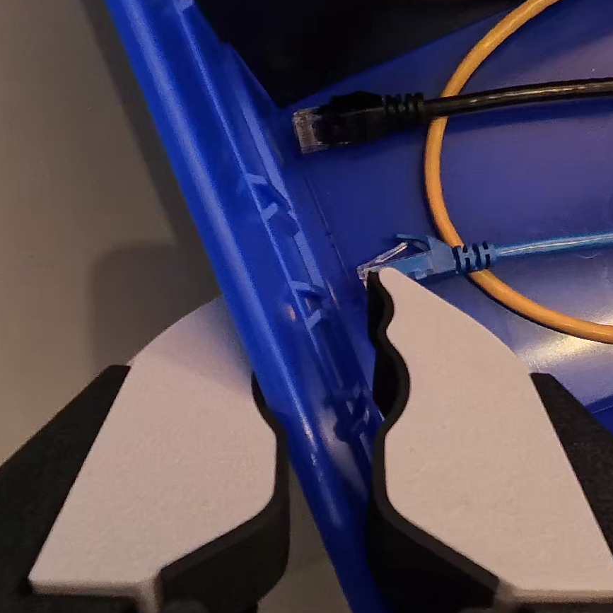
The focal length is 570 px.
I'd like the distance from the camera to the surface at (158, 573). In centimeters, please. 6.5 cm
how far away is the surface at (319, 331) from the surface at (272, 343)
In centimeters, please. 2.5 cm
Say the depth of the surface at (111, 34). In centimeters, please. 20.5 cm
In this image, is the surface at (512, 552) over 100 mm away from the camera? no
